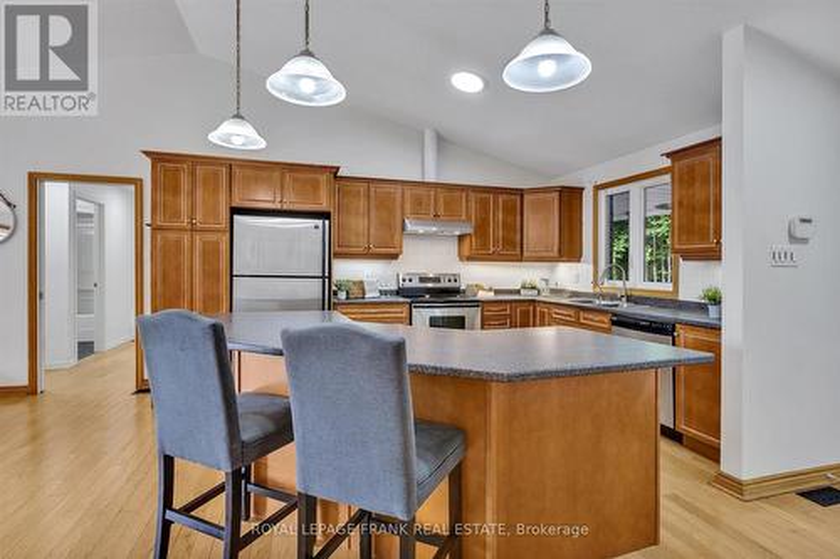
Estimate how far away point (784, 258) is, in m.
2.64
